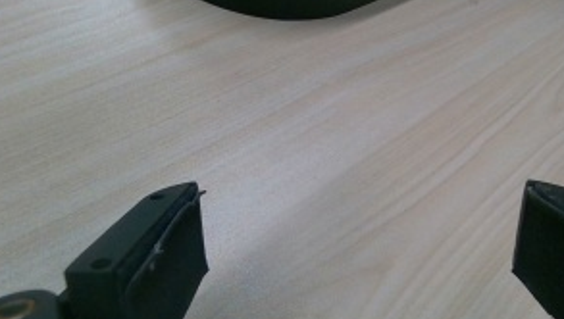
<question>Which is the more faraway one, point column 31, row 125 or point column 464, row 62?
(1) point column 464, row 62
(2) point column 31, row 125</question>
<answer>(1)</answer>
<question>From the camera, how far is point column 480, row 98?
(1) 5.7 cm
(2) 13.3 cm
(3) 8.7 cm
(4) 20.3 cm</question>
<answer>(4)</answer>
<question>What's the camera's distance to point column 52, row 204?
(1) 14.0 cm
(2) 6.4 cm</question>
<answer>(1)</answer>
<question>Please tell me the depth of point column 178, row 298 as seen from the camera.
(1) 8.4 cm
(2) 18.3 cm
(3) 3.9 cm
(4) 39.8 cm</question>
<answer>(1)</answer>
